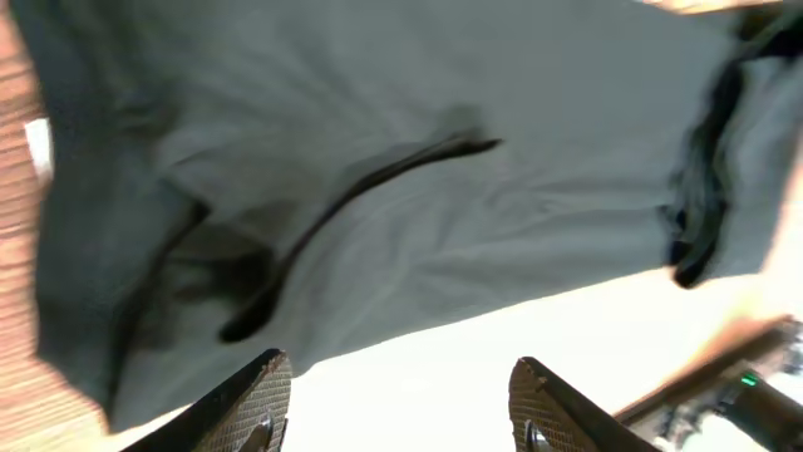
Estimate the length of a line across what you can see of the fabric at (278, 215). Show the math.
Physical span ≈ 35.6 cm
Edge pixels: (43, 215), (659, 215)
Apparent span = 659 - 43 = 616 px
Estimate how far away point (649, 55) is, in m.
0.240
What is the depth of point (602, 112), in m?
0.244
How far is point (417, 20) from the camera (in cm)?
18.1
